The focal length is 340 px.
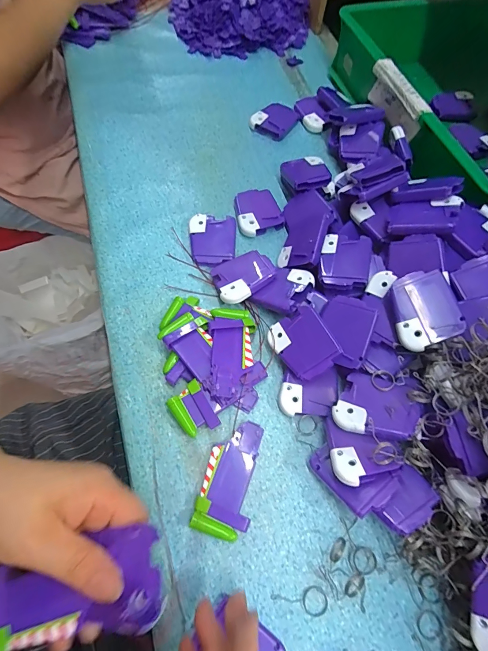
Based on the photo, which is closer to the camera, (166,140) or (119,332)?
(119,332)

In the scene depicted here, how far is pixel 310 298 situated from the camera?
328mm

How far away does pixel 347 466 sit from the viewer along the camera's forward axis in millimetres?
259

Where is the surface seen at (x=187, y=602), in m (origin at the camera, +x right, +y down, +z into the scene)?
(-0.041, 0.203, 0.250)

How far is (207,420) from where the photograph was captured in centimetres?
29.4

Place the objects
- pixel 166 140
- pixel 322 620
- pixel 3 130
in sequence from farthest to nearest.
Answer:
pixel 3 130 → pixel 166 140 → pixel 322 620

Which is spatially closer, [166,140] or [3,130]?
[166,140]

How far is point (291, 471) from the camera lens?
11.47 inches

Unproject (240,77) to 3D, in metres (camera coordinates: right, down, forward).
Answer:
(-0.006, -0.366, 0.504)

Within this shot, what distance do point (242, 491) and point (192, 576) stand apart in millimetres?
69

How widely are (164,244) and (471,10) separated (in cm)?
53.8

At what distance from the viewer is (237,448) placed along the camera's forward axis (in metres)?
0.290

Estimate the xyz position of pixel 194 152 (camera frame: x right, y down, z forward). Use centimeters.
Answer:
(-6.4, -22.2, 43.7)

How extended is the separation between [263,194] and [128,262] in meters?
0.177

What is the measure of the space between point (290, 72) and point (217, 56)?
114 mm

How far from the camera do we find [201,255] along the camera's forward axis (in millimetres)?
366

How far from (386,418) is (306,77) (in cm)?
51.1

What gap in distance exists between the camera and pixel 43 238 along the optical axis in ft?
2.510

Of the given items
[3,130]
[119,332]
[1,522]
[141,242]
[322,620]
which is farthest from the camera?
[3,130]

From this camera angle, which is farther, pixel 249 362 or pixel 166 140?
pixel 166 140

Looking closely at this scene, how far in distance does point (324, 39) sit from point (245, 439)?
649 mm

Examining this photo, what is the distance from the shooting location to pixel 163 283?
359mm

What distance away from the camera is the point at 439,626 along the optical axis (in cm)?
25.1
